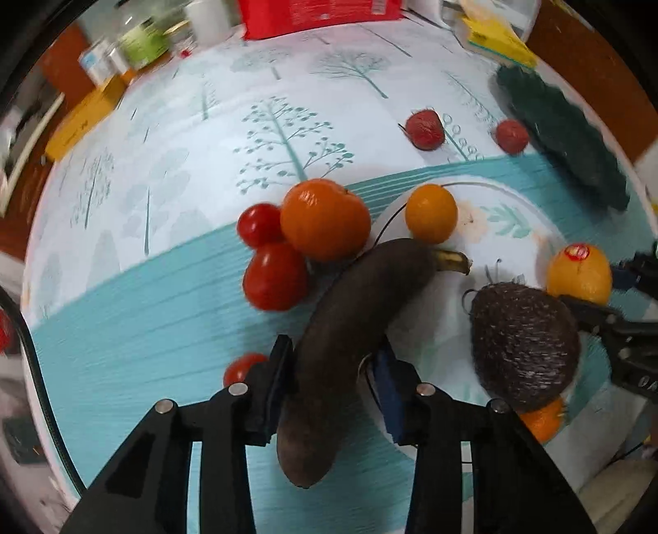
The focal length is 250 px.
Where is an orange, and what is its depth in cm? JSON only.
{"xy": [325, 221], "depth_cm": 11.0}
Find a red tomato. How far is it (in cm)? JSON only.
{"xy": [275, 282], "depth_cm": 11.6}
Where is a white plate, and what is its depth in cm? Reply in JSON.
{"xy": [503, 232], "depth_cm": 14.4}
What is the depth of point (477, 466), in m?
0.05
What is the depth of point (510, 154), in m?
0.16
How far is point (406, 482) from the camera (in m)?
0.11
